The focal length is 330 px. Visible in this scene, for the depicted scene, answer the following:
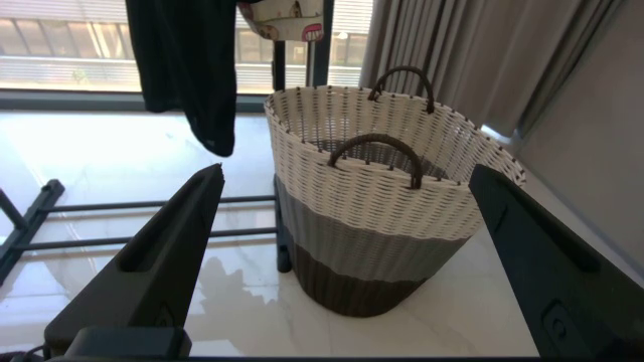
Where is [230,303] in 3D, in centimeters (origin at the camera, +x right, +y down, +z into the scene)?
(-28.7, 40.0, 105.9)

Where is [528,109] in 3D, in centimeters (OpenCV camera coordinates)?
(147.2, -50.2, 226.2)

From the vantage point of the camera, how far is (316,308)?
1065 mm

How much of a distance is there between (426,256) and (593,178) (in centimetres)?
155.5

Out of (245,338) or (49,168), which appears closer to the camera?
(245,338)

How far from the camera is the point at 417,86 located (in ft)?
6.675

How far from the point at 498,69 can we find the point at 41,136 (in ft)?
8.810

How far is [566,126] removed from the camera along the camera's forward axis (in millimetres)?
1950

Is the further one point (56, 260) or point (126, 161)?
point (126, 161)

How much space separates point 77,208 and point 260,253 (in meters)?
0.788

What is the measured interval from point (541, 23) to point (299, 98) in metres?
1.820

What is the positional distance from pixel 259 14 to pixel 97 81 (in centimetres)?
163.5

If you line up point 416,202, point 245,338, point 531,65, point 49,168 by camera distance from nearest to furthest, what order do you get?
point 416,202
point 245,338
point 49,168
point 531,65

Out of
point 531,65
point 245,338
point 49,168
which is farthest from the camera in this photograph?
point 531,65

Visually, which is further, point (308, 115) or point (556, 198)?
point (556, 198)

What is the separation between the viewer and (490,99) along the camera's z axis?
2.210 metres

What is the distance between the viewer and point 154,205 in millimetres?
1349

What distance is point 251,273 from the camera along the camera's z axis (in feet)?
3.762

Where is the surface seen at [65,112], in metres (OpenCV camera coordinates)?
(-1.455, -0.395, 1.857)

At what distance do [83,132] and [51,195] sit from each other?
1.684 ft

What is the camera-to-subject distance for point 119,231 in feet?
4.140

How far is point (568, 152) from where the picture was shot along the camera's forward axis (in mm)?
1909

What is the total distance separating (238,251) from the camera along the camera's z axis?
3.966 feet
